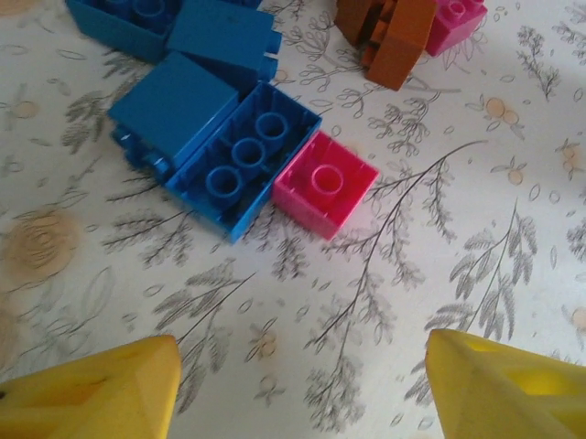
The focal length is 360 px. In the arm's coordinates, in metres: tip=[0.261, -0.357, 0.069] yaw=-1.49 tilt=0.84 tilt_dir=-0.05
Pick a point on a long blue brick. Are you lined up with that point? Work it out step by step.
Long blue brick: pixel (243, 165)
Where the gripper would land, going straight down: (283, 353)
Offset right in the picture ≈ -0.018 m
Offset up in the picture ≈ 0.070 m
Picture right, in the arm's axes = (cos(yaw), sin(yaw)) = (cos(-1.49), sin(-1.49)) = (0.081, -0.997)
Picture up, in the arm's axes = (-sin(yaw), cos(yaw)) = (0.997, 0.081)
Move = offset right × picture right + offset up × picture up = -0.018 × (0.081, -0.997) + 0.070 × (0.997, 0.081) = (0.068, 0.024) m
Target = tip + move = (0.261, -0.357) + (0.068, 0.024) = (0.329, -0.333) m
Distance to move = √(0.068² + 0.024²) = 0.072 m
Lined up (within 0.02 m)? 0.072 ≥ 0.02, so no
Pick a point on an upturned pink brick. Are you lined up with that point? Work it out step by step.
Upturned pink brick: pixel (324, 182)
Where the gripper would land, going straight down: (283, 353)
Offset right in the picture ≈ 0.014 m
Offset up in the picture ≈ 0.066 m
Picture right, in the arm's axes = (cos(yaw), sin(yaw)) = (cos(-1.49), sin(-1.49)) = (0.081, -0.997)
Picture up, in the arm's axes = (-sin(yaw), cos(yaw)) = (0.997, 0.081)
Move = offset right × picture right + offset up × picture up = 0.014 × (0.081, -0.997) + 0.066 × (0.997, 0.081) = (0.067, -0.009) m
Target = tip + move = (0.261, -0.357) + (0.067, -0.009) = (0.328, -0.366) m
Distance to move = √(0.067² + (-0.009)²) = 0.068 m
Lined up (within 0.02 m)? 0.068 ≥ 0.02, so no
